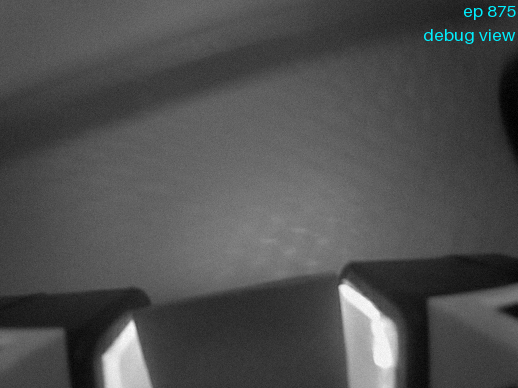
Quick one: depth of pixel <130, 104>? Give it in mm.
110 mm
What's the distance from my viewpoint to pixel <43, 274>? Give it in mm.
99 mm
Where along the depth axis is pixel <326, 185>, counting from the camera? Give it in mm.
106 mm
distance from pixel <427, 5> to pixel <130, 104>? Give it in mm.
125 mm
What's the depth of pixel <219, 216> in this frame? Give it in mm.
104 mm
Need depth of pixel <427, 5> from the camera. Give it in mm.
116 mm
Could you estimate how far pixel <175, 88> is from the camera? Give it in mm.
111 mm
